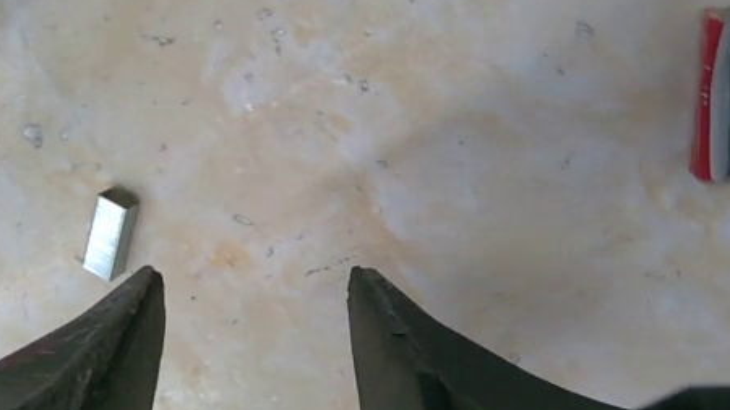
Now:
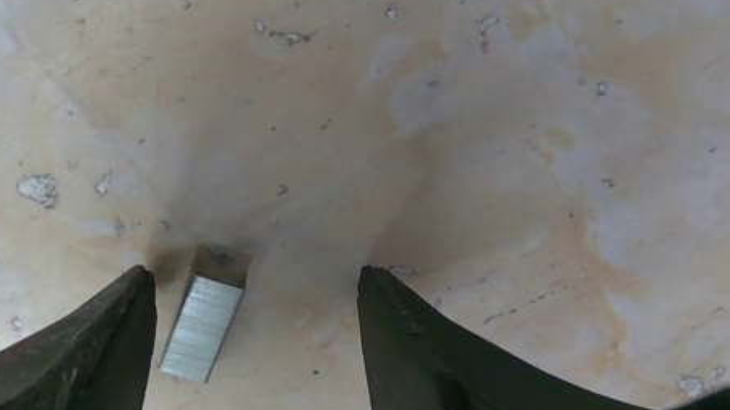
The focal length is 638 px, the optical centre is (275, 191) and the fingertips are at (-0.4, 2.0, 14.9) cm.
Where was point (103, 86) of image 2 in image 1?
[64, 69]
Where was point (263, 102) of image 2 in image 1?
[149, 84]
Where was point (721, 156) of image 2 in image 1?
[468, 147]
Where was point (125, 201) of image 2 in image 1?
[76, 146]
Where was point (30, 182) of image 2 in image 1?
[28, 128]
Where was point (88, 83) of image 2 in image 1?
[57, 66]
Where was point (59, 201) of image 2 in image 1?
[42, 143]
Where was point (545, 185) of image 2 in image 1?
[336, 161]
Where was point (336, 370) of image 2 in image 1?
[207, 299]
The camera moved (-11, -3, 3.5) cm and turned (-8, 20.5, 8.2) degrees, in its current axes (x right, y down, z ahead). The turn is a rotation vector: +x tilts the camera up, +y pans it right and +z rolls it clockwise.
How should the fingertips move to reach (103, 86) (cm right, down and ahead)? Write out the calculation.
Same point in image 1: (64, 69)
Lens distortion: small
Corrected for the turn = (64, 69) rotated by (8, -20.5, -8.2) degrees = (-283, -7)
Parallax in x = -283 − 103 = -386 px
Pixels from centre = -283 − 275 = -558 px
Depth = (focal length × move right − pixels from centre × move ahead) ÷ parallax = (638 × (-11) − (-558) × 3.5) ÷ (-386) = (-7018 − (-1953)) ÷ (-386) = -5065 ÷ (-386) = 13.1 cm
Right of the camera = (x − centre x) × depth ÷ focal length = (103 − 275) × 13.1 ÷ 638 = -3.5 cm
Down from the camera = (y − centre y) × depth ÷ focal length = (86 − 191) × 13.1 ÷ 638 = -2.2 cm
From the fingertips = (right, down, depth) − fingertips = (-3.5, -2.2, 13.1) − (-0.4, 2.0, 14.9) = (-3.1, -4.2, -1.8) cm
If I closed now, would that point be between the fingertips? no
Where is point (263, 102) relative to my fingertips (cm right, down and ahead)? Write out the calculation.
Same point in image 1: (149, 84)
Lens distortion: small
Corrected for the turn = (149, 84) rotated by (8, -20.5, -8.2) degrees = (-154, 5)
Parallax in x = -154 − 263 = -417 px
Pixels from centre = -154 − 275 = -429 px
Depth = (focal length × move right − pixels from centre × move ahead) ÷ parallax = (638 × (-11) − (-429) × 3.5) ÷ (-417) = (-7018 − (-1501.5)) ÷ (-417) = -5516.5 ÷ (-417) = 13.2 cm
Right of the camera = (x − centre x) × depth ÷ focal length = (263 − 275) × 13.2 ÷ 638 = -0.2 cm
Down from the camera = (y − centre y) × depth ÷ focal length = (102 − 191) × 13.2 ÷ 638 = -1.8 cm
From the fingertips = (right, down, depth) − fingertips = (-0.2, -1.8, 13.2) − (-0.4, 2.0, 14.9) = (0.2, -3.8, -1.7) cm
If I closed now, would that point be between the fingertips? no
